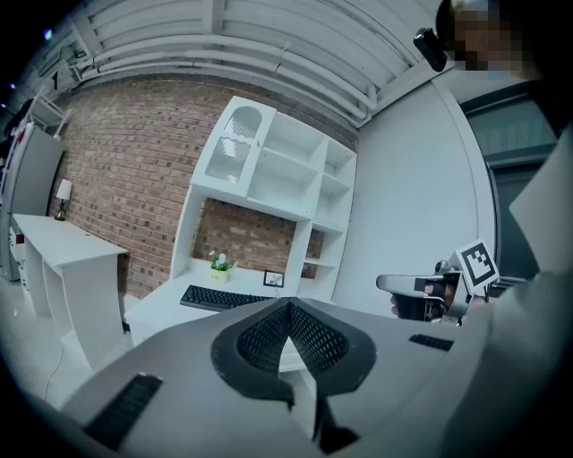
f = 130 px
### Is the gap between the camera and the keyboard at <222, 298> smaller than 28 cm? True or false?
false

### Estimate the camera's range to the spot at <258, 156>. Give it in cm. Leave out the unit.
67.8

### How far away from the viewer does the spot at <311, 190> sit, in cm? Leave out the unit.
88.5

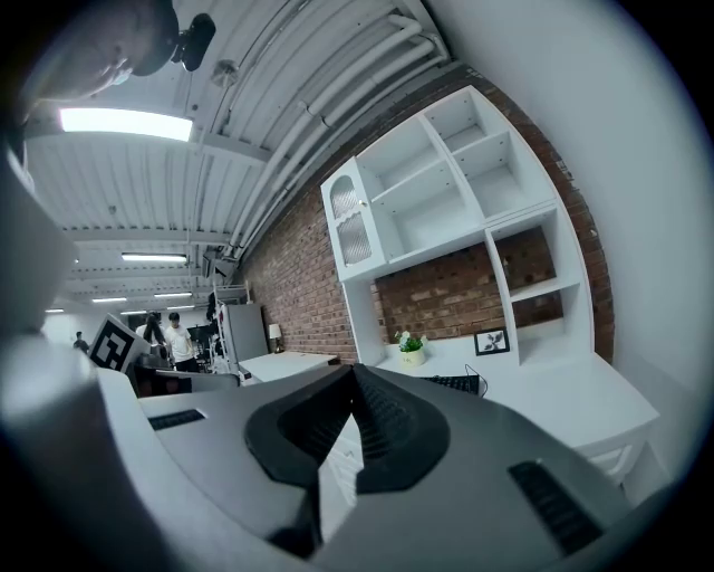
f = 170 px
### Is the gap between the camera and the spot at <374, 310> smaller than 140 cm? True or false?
true

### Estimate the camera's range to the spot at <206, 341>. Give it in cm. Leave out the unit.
298.7

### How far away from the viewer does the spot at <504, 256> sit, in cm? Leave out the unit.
65.1

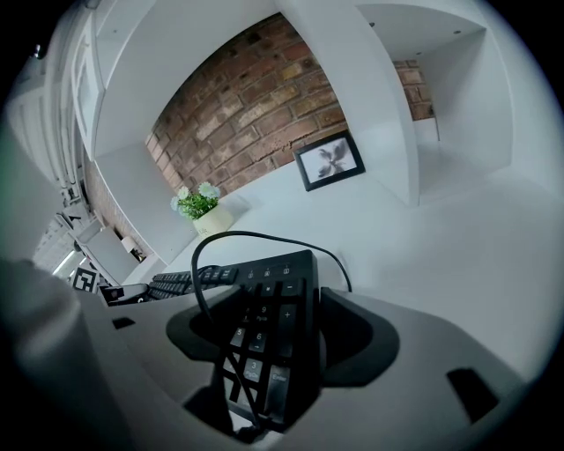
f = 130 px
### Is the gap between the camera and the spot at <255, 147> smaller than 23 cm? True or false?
false

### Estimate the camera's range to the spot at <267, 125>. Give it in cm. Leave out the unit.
36.1

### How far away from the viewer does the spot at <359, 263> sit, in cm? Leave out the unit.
13.1

